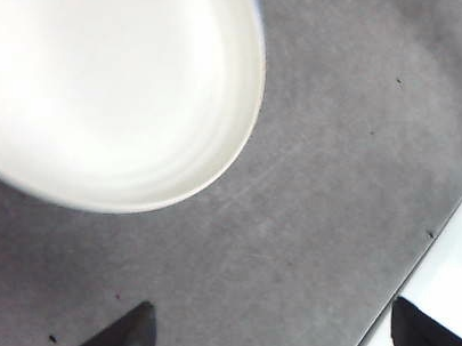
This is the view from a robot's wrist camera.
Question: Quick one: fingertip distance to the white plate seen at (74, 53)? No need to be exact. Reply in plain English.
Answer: About 230 millimetres.

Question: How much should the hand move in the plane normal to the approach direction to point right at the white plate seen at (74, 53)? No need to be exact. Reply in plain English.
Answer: Move the gripper 114 millimetres left and 41 millimetres up.

